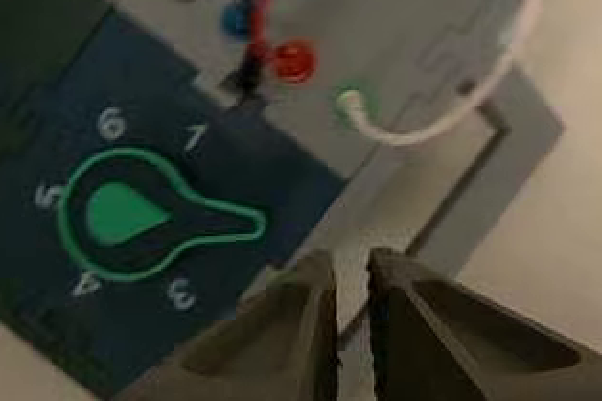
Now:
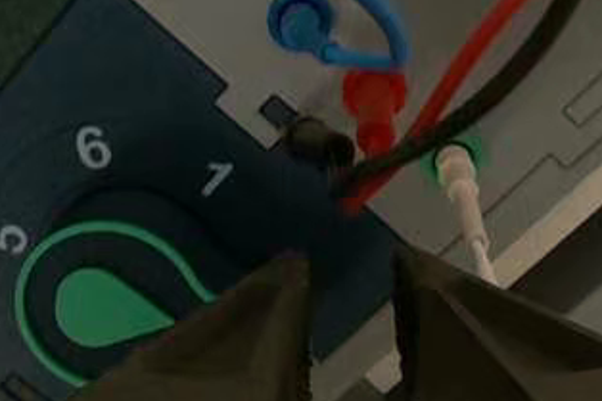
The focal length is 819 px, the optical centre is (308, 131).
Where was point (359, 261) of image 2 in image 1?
[298, 187]
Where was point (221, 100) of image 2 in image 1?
[196, 81]
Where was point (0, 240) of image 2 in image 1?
[47, 199]
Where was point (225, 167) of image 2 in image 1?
[201, 127]
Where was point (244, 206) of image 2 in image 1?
[212, 153]
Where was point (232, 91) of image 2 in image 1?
[203, 74]
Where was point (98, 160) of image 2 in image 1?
[115, 131]
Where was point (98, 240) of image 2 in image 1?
[116, 164]
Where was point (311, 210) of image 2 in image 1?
[261, 151]
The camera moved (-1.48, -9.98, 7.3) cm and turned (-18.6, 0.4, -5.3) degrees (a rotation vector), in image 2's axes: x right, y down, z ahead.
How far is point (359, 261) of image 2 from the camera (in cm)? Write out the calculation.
In image 1: (298, 187)
Lens distortion: small
Without the rotation = (298, 187) rotated by (18.6, -0.4, 5.3) degrees = (299, -85)
Parallax in y = -85 - 261 = -346 px
Pixels from centre = -85 - 131 = -216 px
Depth = (focal length × move down - pixels from centre × move ahead) / parallax = (819 × (-9.98) - (-216) × 7.3) / (-346) = (-8173.62 - (-1576.8)) / (-346) = -6596.82 / (-346) = 19.1 cm
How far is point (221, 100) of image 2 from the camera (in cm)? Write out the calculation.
In image 1: (196, 81)
Lens distortion: small
Without the rotation = (196, 81) rotated by (18.6, -0.4, 5.3) degrees = (200, -213)
Parallax in y = -213 - 100 = -313 px
Pixels from centre = -213 - 131 = -344 px
Depth = (focal length × move down - pixels from centre × move ahead) / parallax = (819 × (-9.98) - (-344) × 7.3) / (-313) = (-8173.62 - (-2511.2)) / (-313) = -5662.42 / (-313) = 18.1 cm
